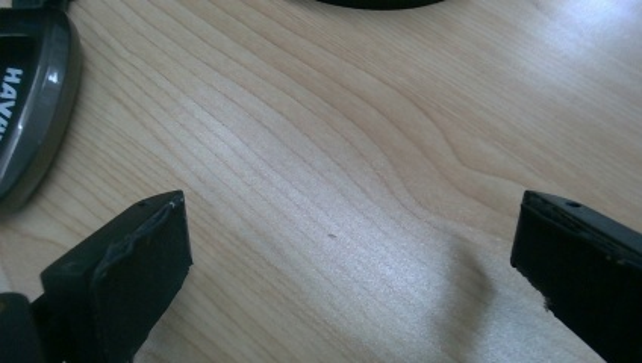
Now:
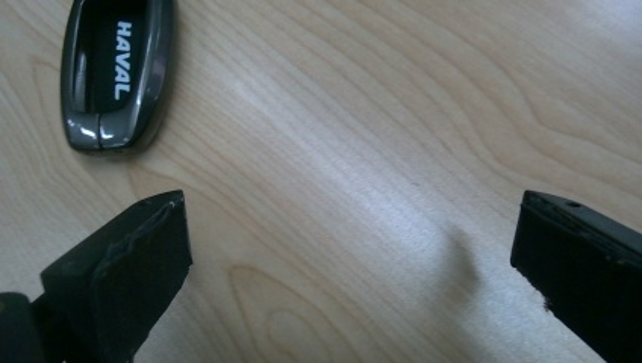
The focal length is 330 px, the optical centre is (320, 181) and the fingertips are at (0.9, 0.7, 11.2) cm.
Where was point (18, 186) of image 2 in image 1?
out of view
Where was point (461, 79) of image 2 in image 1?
[380, 121]
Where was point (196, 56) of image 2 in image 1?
[98, 104]
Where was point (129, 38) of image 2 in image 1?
[17, 85]
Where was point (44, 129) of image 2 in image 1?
out of view
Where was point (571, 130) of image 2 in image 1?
[493, 170]
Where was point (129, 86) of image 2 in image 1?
[5, 133]
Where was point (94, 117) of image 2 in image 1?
out of view
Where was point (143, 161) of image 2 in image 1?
[18, 221]
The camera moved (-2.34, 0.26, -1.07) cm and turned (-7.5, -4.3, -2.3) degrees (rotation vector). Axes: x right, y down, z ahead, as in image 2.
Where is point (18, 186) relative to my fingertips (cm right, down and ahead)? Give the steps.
In image 1: out of view, so can't triangulate
Depth ≈ 12.5 cm
Right of the camera = (x - centre x) × depth / focal length = (18 - 320) × 12.5 / 330 = -11.4 cm
Down from the camera = (y - centre y) × depth / focal length = (186 - 181) × 12.5 / 330 = 0.2 cm
From the fingertips = (right, down, depth) - fingertips = (-11.4, 0.2, 12.5) - (0.9, 0.7, 11.2) = (-12.3, -0.5, 1.3) cm
Between the fingers? no
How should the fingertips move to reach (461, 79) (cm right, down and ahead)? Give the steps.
In image 1: (380, 121)
Lens distortion: small
With the camera's turn undone = (380, 121) rotated by (7.5, 4.3, 2.3) degrees = (412, 77)
Shift in x = 412 - 461 = -49 px
Pixels from centre = 412 - 320 = 92 px
Depth = (focal length × move right - pixels from centre × move ahead) / shift = (330 × (-2.34) - 92 × (-1.07)) / (-49) = (-772.2 - (-98.44)) / (-49) = -673.76 / (-49) = 13.8 cm
Right of the camera = (x - centre x) × depth / focal length = (461 - 320) × 13.8 / 330 = 5.9 cm
Down from the camera = (y - centre y) × depth / focal length = (79 - 181) × 13.8 / 330 = -4.3 cm
From the fingertips = (right, down, depth) - fingertips = (5.9, -4.3, 13.8) - (0.9, 0.7, 11.2) = (5.0, -5.0, 2.6) cm
Between the fingers? no
